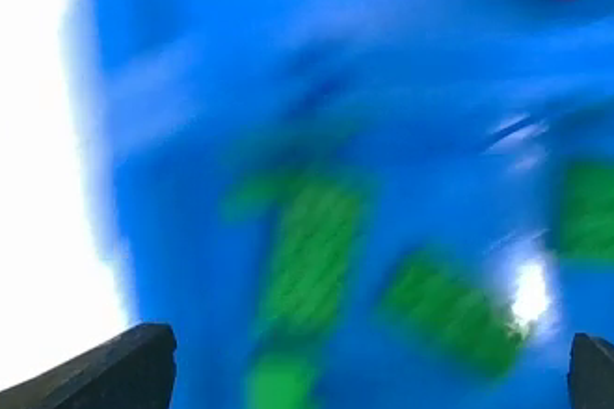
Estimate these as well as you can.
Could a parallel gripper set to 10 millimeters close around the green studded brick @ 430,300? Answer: no
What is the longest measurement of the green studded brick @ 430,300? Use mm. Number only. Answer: 64
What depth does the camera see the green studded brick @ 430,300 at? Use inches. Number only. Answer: 12
